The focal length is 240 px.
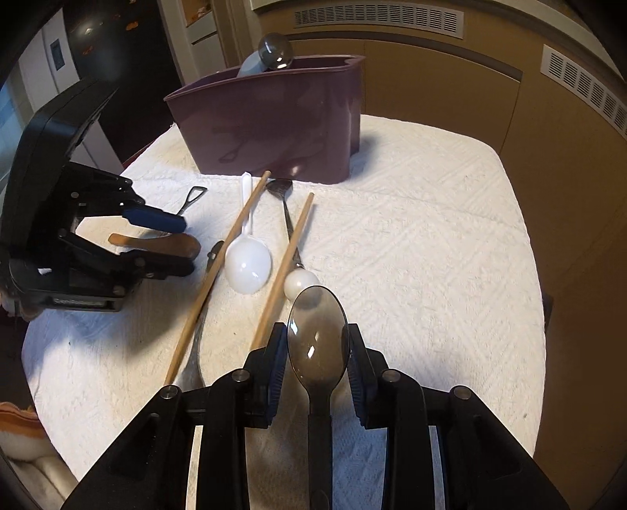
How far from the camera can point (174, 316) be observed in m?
0.151

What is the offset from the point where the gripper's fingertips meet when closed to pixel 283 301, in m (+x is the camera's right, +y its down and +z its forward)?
(-0.021, -0.014, 0.021)

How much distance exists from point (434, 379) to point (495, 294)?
76mm

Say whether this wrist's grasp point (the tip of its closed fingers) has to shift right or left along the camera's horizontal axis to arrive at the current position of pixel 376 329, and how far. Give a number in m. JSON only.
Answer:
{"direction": "right", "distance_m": 0.035}

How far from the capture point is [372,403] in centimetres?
7.1

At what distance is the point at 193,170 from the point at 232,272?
0.588 feet

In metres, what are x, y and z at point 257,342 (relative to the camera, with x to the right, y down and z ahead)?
(-0.034, 0.045, 0.134)

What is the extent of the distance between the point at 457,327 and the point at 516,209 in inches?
6.07

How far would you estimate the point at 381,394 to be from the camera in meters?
0.074

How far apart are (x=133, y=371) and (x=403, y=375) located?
0.584 ft

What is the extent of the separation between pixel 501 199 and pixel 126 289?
0.313 m

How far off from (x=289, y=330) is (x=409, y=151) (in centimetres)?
22.5

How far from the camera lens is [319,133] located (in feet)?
0.547

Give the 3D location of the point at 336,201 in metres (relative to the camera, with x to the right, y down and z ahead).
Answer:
(0.018, -0.053, 0.194)

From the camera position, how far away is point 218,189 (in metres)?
0.224

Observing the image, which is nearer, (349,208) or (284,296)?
(284,296)

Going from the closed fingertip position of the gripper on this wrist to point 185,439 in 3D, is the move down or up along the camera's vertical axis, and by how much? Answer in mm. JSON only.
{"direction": "down", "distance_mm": 19}

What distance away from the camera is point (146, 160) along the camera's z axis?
0.314 m

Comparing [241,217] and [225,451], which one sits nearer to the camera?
[225,451]

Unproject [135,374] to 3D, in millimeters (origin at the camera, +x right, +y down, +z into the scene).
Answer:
(-130, 79, 127)

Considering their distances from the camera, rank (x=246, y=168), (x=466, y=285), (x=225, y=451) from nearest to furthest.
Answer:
(x=225, y=451) < (x=466, y=285) < (x=246, y=168)

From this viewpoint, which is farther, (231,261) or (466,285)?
(231,261)

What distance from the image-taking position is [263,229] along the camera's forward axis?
18.6cm

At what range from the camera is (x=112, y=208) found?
137 millimetres

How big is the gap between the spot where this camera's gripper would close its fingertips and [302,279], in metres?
0.032

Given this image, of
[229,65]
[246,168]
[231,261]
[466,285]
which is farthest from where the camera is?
[229,65]

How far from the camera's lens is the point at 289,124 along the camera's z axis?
16.6 cm
